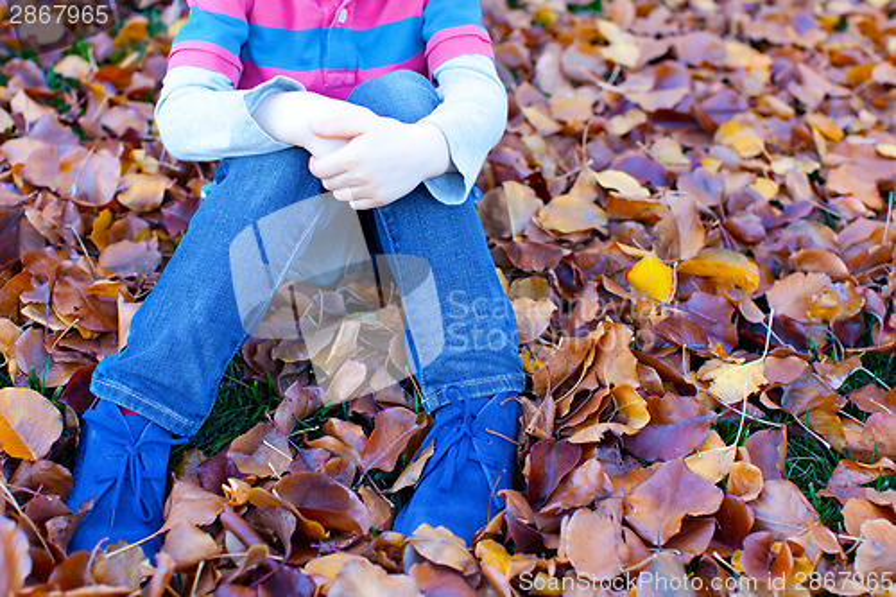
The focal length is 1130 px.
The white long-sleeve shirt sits 90 centimeters from the camera.
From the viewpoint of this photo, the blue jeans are 89 centimeters away.
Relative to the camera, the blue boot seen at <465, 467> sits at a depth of 87 centimeters.
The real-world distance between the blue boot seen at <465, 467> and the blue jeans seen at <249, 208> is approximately 26 centimeters.
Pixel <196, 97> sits 90 centimeters from the camera.
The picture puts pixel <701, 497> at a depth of 82 centimeters.
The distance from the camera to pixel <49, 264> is 100 centimeters.
